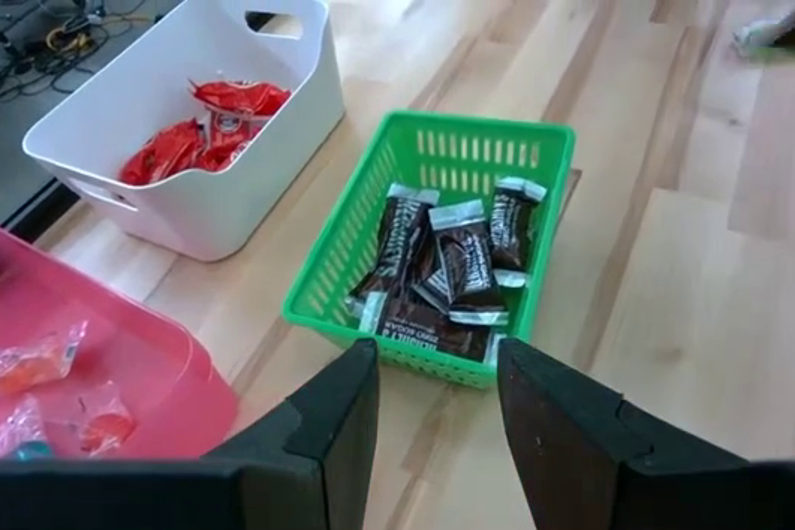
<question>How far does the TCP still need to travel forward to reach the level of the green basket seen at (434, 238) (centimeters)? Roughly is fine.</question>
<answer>~17 cm.</answer>
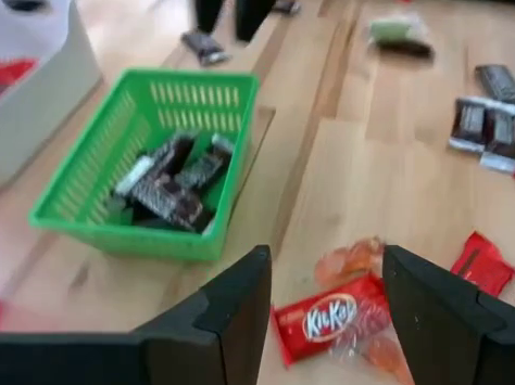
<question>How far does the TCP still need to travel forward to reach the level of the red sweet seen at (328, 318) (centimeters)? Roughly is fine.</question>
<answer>~8 cm.</answer>
